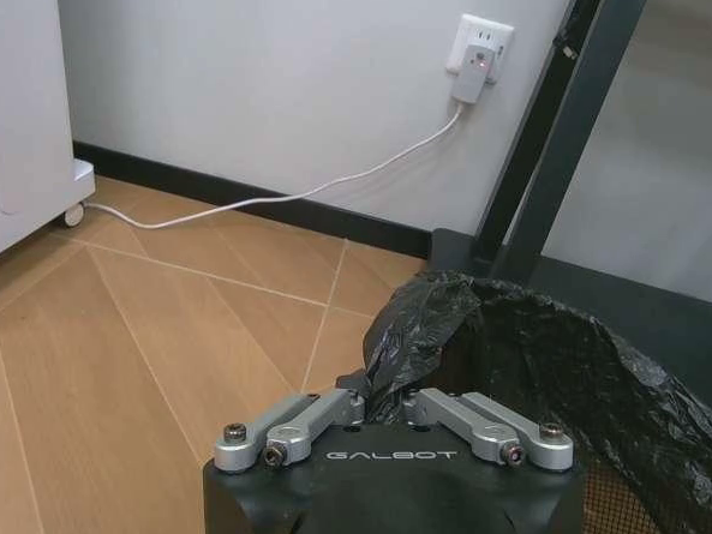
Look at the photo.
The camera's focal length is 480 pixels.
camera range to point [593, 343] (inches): 10.4
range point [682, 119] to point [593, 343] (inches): 28.1
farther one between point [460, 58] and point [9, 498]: point [460, 58]
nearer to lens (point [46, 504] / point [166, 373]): point [46, 504]
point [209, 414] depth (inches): 21.3
